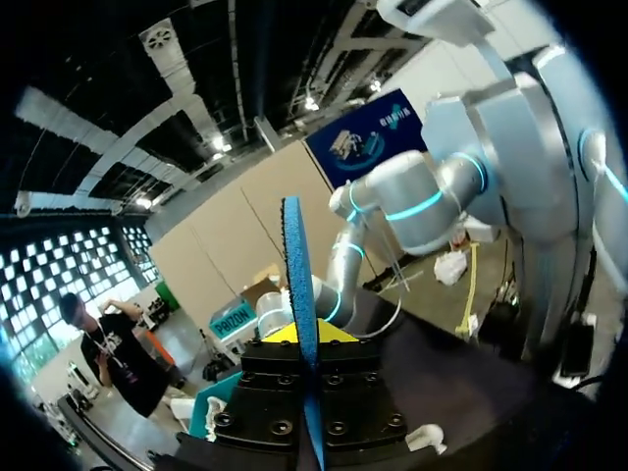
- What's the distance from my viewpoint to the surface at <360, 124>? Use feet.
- The camera is 5.2 ft from the surface at <360, 124>.
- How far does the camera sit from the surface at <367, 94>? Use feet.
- Depth: 21.9 ft.
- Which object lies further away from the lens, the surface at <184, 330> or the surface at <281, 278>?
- The surface at <184, 330> is deeper.
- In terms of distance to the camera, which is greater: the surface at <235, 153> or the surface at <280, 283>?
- It would be the surface at <235, 153>.
